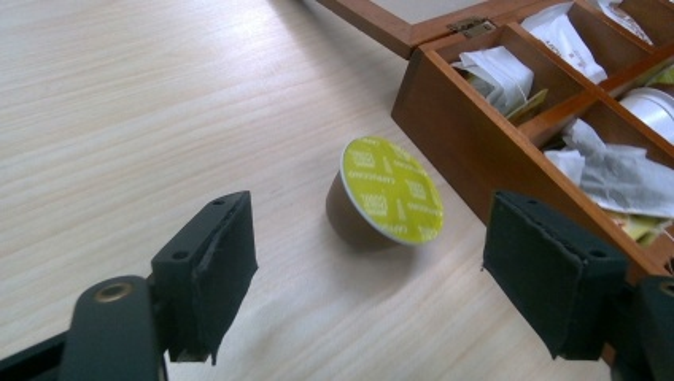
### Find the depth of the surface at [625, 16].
230 millimetres

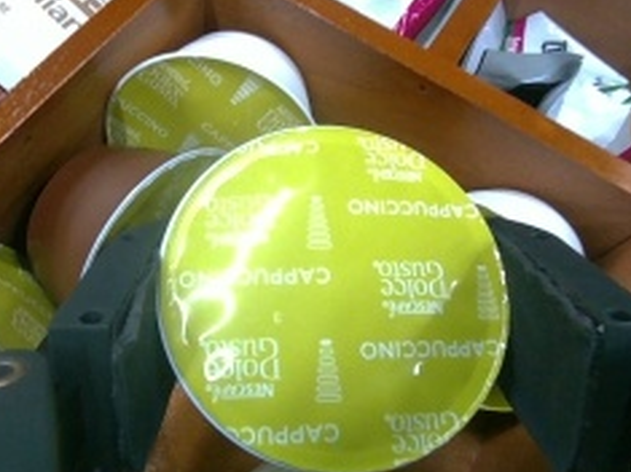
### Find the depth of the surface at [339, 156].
80 millimetres

